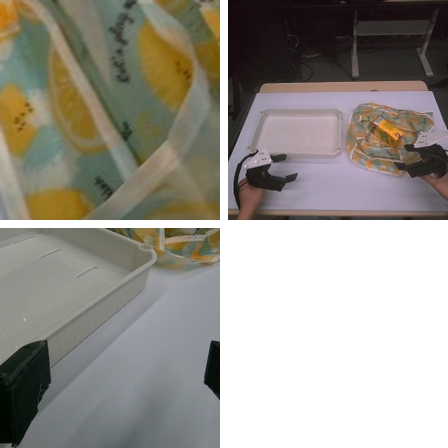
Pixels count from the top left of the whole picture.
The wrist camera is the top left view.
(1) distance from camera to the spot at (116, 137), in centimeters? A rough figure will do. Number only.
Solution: 16
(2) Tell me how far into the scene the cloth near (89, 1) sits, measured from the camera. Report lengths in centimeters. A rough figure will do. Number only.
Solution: 15
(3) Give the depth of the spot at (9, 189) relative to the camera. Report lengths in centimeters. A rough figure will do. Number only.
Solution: 17
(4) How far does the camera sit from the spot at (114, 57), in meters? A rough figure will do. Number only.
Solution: 0.15
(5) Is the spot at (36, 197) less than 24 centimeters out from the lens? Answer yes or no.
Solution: yes
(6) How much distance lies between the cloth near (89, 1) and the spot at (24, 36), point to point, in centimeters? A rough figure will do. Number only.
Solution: 6
